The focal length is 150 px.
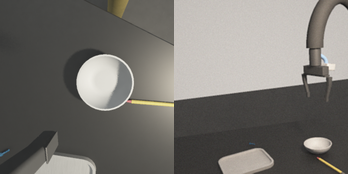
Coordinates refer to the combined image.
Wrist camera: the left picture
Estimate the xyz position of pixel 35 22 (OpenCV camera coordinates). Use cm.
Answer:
(-9.5, -12.1, 30.0)

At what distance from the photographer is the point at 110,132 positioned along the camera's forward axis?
1.086 ft

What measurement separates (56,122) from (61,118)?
1.6cm

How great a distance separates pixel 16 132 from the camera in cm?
35.9

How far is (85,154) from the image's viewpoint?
0.350 m

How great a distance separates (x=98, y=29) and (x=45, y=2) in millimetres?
107

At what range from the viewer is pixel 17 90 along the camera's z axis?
13.21 inches

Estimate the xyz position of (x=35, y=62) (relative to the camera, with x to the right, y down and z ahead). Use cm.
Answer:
(-10.1, -4.8, 31.7)

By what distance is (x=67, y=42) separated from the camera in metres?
0.300

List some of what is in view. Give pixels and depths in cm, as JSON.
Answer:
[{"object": "bowl", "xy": [105, 82], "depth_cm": 30.4}, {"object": "pen", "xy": [159, 103], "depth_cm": 29.6}, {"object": "bolt", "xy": [3, 153], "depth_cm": 36.9}]

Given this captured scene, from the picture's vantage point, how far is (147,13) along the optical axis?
932mm

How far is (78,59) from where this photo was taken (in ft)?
1.000

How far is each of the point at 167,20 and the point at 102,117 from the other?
905mm

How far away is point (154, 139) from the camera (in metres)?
0.322
